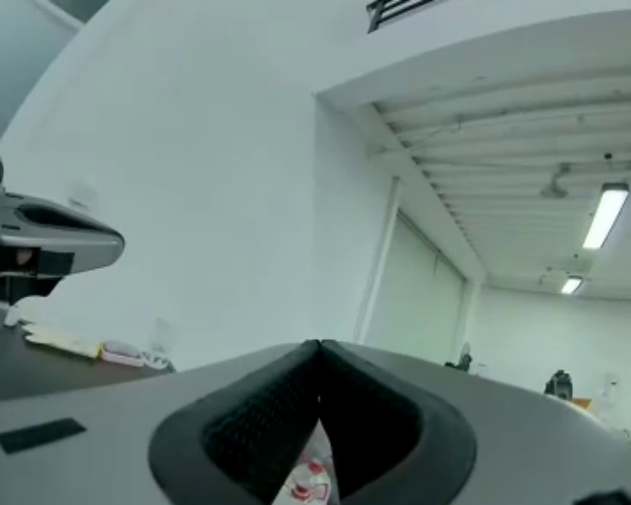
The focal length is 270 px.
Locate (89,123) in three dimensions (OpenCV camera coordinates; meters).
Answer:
(-0.867, -0.457, 0.771)

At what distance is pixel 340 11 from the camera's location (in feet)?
5.216

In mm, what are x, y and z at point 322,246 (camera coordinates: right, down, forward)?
(46, -39, 1736)

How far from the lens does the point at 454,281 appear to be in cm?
435.4

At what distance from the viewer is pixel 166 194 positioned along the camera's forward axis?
3.401ft

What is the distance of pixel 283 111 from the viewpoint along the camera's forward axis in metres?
1.390

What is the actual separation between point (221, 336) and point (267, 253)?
0.489m

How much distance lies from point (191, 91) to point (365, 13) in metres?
1.908

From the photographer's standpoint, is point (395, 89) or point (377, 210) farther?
point (377, 210)

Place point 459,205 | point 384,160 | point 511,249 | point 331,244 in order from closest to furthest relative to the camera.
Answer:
point 331,244, point 384,160, point 459,205, point 511,249

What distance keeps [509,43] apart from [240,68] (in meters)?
1.304

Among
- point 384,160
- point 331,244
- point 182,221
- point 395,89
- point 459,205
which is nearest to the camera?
point 182,221

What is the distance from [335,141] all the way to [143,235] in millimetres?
1306

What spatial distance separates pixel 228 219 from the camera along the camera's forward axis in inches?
49.44

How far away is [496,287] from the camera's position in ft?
16.137

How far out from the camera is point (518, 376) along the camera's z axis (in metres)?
4.178

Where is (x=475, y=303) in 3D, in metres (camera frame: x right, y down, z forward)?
(3.168, 1.084, 4.898)

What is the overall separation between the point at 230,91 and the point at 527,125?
191.9 cm

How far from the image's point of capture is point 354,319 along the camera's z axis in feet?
6.842

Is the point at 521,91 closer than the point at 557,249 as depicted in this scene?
Yes

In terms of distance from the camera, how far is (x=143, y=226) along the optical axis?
0.991 meters

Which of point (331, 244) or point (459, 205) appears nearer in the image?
point (331, 244)

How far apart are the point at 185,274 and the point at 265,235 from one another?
46.1 cm
